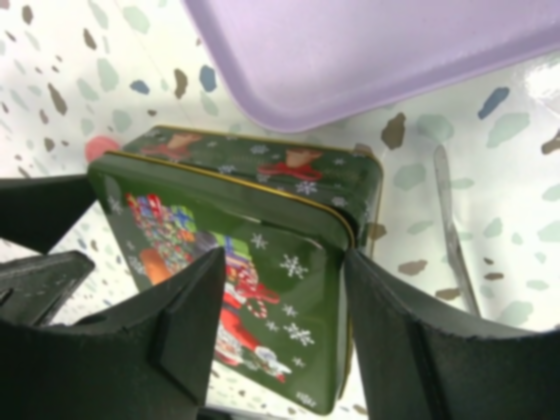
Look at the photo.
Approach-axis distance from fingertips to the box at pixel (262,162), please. 6.1 cm
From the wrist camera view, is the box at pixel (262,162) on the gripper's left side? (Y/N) Y
